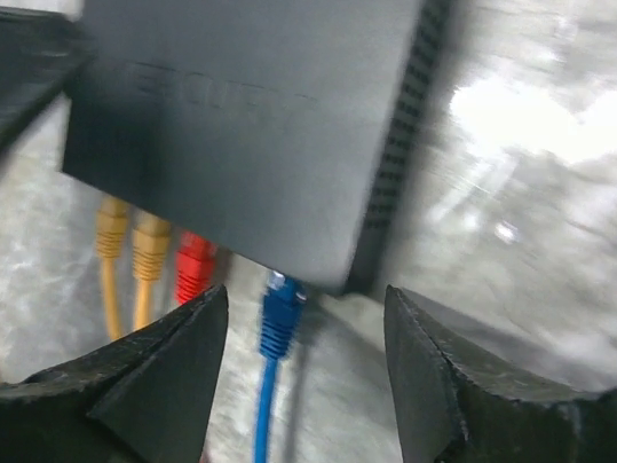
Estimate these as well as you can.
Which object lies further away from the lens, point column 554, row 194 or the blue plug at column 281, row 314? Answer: blue plug at column 281, row 314
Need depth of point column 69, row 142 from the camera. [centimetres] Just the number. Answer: 21.0
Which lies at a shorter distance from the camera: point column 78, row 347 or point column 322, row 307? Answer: point column 322, row 307
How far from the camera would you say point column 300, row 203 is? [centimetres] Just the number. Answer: 14.0
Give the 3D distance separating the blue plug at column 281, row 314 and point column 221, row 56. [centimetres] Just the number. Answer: 9.1
